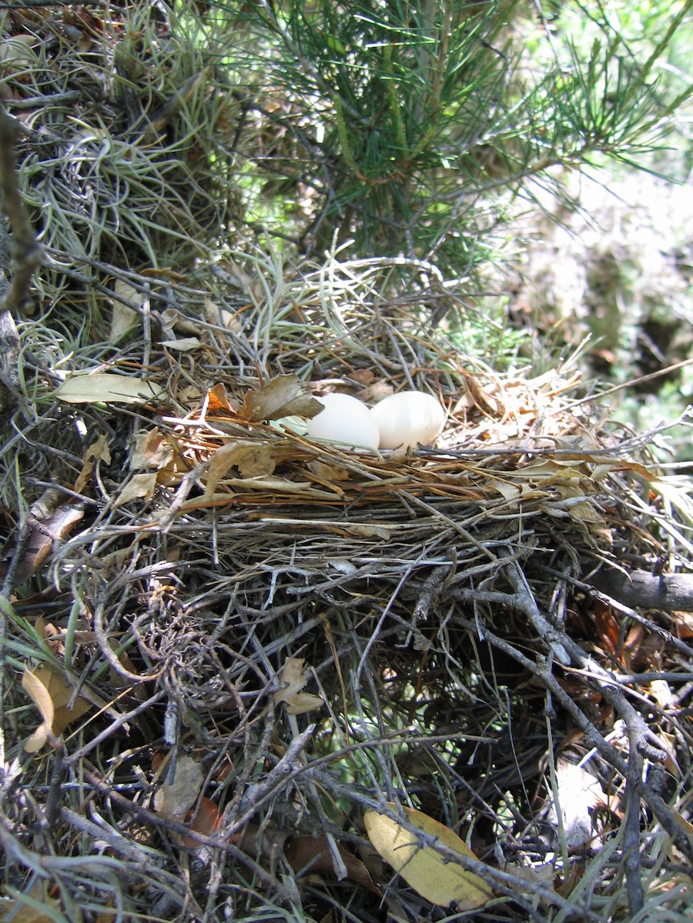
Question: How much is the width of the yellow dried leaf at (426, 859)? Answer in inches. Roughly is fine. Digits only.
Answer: 1

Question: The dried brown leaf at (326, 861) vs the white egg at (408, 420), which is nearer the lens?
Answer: dried brown leaf

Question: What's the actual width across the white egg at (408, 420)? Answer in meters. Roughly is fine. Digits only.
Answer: 0.03

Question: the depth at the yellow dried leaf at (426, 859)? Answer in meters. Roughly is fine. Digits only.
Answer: 0.37

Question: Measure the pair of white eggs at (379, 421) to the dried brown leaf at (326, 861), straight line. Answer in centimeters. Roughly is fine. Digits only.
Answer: 22

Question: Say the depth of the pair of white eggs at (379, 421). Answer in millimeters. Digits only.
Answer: 490

